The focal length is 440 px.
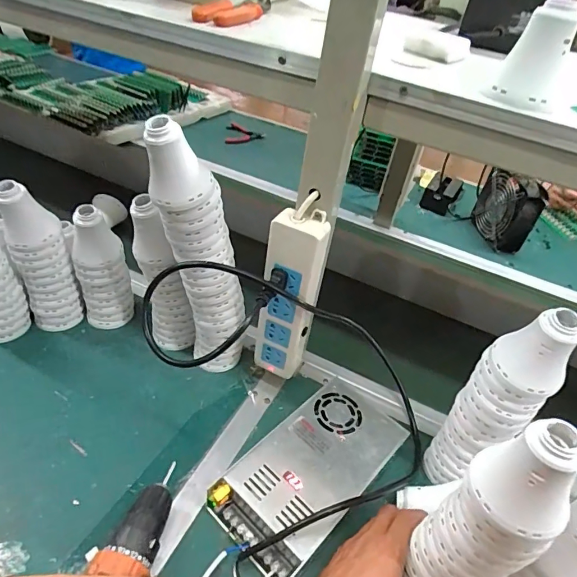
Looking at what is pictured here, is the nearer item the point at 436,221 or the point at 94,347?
the point at 94,347

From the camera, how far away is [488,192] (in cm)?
99.9

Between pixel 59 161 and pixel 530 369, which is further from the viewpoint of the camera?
pixel 59 161

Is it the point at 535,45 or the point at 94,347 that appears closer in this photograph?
the point at 535,45

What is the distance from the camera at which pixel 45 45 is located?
60.71 inches

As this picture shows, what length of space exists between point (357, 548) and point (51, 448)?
35.3cm

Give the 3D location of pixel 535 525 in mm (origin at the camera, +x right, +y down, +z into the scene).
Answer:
(160, 153, 282)

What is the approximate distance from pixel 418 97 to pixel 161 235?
30.3 cm

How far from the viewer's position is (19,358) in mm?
590

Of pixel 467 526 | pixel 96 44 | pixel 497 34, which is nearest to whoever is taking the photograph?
pixel 467 526

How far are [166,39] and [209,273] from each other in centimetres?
25.4

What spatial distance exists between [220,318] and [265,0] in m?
0.438

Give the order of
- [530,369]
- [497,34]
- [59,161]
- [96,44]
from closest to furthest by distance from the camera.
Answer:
[530,369] → [96,44] → [497,34] → [59,161]

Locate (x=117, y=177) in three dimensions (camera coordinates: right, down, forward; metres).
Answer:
(-0.434, -0.283, 1.104)

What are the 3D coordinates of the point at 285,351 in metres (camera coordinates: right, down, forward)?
(-0.003, 0.079, 0.542)

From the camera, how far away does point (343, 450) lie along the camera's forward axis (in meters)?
0.493

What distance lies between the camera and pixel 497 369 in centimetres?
40.5

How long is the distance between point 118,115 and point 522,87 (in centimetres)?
100.4

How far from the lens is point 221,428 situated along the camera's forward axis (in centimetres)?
54.1

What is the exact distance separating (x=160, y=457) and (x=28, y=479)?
137 mm

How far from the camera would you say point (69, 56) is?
5.187 feet

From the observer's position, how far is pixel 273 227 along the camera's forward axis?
1.491 ft

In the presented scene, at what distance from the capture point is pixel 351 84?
375mm
